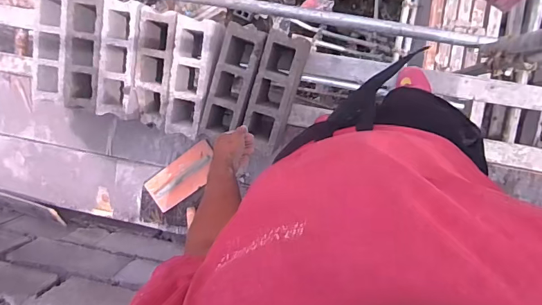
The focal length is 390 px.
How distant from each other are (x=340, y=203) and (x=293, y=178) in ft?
0.344

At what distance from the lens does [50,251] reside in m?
1.551

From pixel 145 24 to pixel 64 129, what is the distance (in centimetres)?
67.4

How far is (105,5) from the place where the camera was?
4.520 ft

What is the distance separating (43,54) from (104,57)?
0.898 ft

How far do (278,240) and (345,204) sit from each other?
6.5 cm

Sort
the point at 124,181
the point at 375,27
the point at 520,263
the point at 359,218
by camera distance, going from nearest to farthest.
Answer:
1. the point at 520,263
2. the point at 359,218
3. the point at 375,27
4. the point at 124,181

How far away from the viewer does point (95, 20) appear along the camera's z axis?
4.617ft

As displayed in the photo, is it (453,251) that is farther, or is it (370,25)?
(370,25)

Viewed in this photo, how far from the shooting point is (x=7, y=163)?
5.878 ft

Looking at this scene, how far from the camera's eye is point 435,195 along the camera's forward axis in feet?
1.018

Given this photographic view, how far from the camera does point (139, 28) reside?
4.531ft

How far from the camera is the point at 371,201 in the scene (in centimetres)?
32.2

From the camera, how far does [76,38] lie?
55.71 inches

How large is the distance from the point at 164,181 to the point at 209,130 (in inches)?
15.29

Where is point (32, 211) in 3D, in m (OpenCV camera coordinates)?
(-1.098, 0.269, 1.776)

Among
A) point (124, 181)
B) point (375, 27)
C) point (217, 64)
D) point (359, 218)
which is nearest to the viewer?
point (359, 218)

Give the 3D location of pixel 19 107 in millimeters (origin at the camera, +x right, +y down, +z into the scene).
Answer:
(-1128, -200, 1742)

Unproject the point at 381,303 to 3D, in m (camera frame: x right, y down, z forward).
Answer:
(0.065, 0.090, 0.235)

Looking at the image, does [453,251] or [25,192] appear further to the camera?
[25,192]

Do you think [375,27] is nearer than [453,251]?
No

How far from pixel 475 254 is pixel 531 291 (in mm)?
34

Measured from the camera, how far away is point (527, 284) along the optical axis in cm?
22.5
